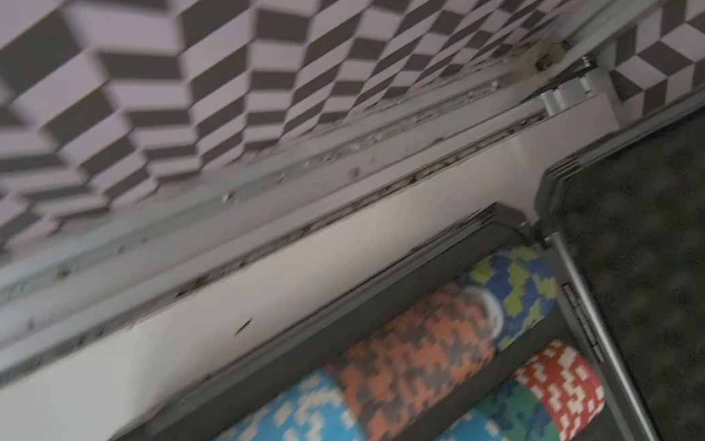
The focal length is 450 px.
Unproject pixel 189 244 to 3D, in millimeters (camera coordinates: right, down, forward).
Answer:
(-86, 12, 246)

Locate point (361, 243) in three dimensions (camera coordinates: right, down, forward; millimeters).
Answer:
(6, 13, 273)

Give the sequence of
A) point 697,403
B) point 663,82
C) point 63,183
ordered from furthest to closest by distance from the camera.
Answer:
point 663,82, point 697,403, point 63,183

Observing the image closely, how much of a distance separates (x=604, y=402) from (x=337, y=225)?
0.535 ft

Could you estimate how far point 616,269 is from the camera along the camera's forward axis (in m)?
0.218

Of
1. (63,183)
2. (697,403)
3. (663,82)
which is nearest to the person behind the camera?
(63,183)

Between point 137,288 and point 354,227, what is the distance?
0.121 meters

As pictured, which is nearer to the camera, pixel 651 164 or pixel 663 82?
pixel 651 164

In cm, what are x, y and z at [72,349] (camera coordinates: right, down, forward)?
(-13.3, 5.8, 22.1)

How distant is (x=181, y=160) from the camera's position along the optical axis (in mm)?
222

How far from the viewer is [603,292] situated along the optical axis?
0.728 feet

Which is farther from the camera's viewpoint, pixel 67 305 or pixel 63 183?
pixel 67 305

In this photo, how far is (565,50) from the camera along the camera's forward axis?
32.4cm

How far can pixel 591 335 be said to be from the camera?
0.224 metres

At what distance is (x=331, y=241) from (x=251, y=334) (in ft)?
0.216

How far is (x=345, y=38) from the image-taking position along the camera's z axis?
19.2 cm

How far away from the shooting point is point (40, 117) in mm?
145

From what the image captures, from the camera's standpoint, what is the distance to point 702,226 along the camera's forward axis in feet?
0.671

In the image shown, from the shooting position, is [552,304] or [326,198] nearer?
[552,304]

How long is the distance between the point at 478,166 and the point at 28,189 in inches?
9.81

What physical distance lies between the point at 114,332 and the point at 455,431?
0.550 ft

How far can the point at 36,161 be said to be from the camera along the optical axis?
6.52 inches

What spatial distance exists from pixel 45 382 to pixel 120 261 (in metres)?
0.059
